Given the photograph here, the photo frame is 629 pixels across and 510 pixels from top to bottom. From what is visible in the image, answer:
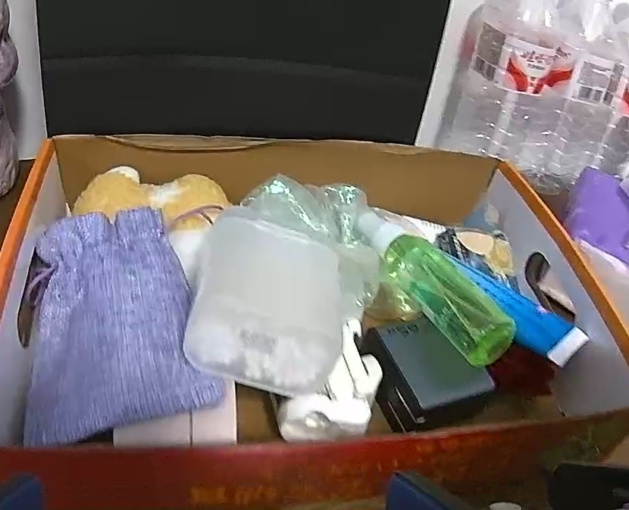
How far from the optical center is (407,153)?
391mm

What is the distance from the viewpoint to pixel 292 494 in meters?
0.23

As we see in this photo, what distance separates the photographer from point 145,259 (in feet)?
0.86

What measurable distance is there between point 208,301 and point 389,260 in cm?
13.7

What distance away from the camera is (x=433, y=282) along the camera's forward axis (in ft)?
0.98

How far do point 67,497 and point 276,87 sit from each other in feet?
0.87

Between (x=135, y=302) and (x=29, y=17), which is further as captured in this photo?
(x=29, y=17)

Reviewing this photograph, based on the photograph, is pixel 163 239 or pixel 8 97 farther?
pixel 8 97

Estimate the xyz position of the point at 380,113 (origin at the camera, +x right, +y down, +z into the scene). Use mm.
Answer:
(45, -95, 371)

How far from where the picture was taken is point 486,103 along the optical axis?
463 mm

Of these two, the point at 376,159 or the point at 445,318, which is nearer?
the point at 445,318

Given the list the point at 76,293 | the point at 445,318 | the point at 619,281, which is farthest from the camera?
the point at 619,281

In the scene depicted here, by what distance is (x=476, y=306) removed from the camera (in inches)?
11.17

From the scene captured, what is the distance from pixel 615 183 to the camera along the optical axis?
1.421ft

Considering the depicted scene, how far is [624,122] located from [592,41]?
0.09m

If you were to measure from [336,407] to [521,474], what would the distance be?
10.8 centimetres

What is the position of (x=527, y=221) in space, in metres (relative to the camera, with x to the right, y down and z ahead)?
(0.148, -0.027, 0.376)

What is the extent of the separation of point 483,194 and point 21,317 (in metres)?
0.33

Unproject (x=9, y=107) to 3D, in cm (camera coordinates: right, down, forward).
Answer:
(-24.6, -13.2, 41.4)

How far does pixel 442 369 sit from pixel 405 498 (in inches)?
6.37

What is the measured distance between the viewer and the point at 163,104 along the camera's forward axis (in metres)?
0.34

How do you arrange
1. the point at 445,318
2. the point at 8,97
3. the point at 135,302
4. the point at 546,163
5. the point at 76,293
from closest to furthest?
the point at 135,302 → the point at 76,293 → the point at 445,318 → the point at 8,97 → the point at 546,163

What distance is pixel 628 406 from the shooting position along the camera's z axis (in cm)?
23.8
